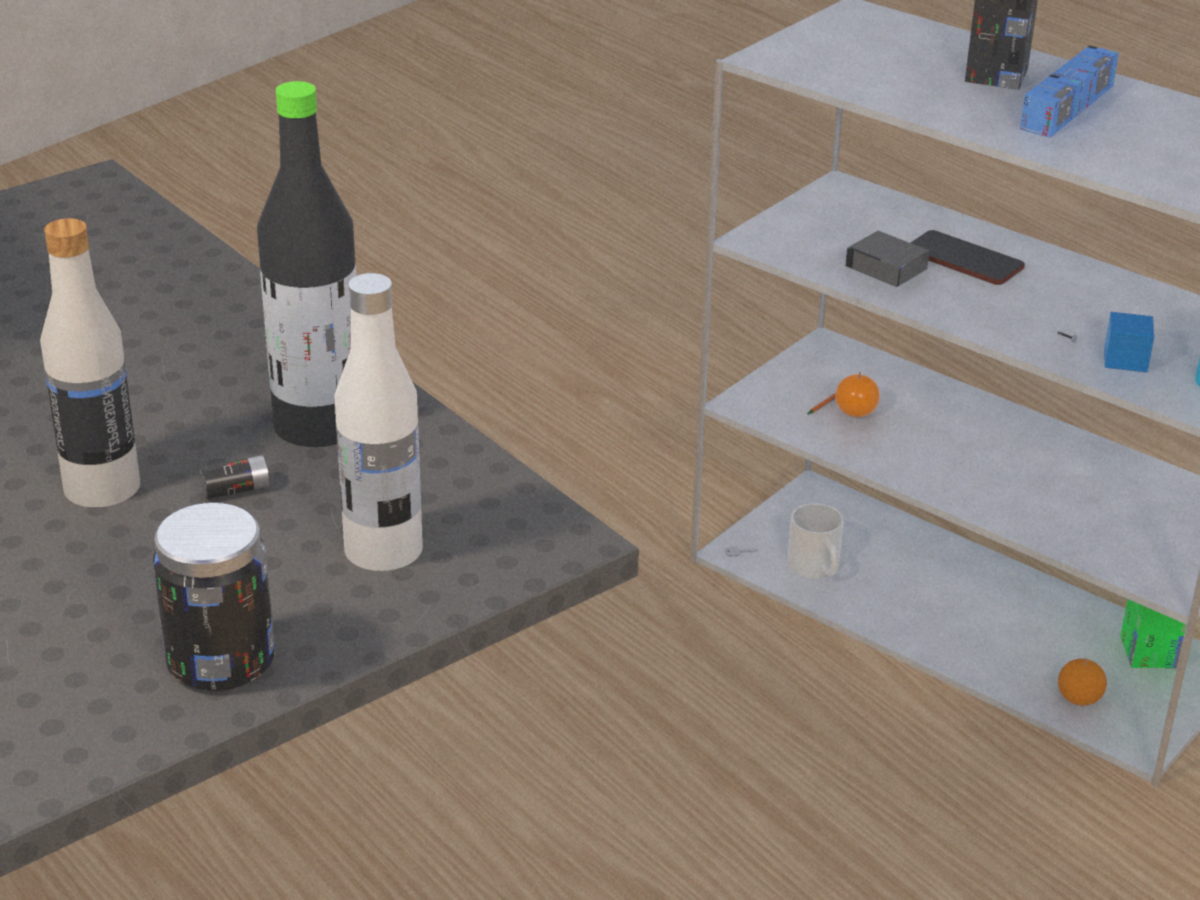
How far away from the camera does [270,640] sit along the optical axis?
1428mm

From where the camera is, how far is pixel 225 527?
1387 millimetres

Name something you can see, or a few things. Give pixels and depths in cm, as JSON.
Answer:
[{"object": "jar", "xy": [213, 596], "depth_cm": 136.7}]

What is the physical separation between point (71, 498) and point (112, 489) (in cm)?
3.6

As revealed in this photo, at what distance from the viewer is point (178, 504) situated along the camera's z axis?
160.8 centimetres

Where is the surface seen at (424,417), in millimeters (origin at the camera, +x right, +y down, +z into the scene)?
(-149, -28, 1721)

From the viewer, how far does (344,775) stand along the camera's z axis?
105.03 inches

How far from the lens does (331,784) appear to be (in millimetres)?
2653

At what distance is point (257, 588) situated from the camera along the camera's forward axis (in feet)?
4.557

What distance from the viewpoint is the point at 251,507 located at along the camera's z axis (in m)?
1.606

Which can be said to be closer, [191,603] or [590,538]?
[191,603]

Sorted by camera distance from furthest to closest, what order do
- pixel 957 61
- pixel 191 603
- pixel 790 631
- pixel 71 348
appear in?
pixel 790 631 > pixel 957 61 > pixel 71 348 > pixel 191 603

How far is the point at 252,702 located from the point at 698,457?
1.612 meters

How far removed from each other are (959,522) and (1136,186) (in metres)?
0.558

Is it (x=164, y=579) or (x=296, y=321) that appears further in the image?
(x=296, y=321)

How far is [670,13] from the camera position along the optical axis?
4942mm

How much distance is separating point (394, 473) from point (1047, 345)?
1294 millimetres

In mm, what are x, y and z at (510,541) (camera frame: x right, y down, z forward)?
(-69, 71, 1574)
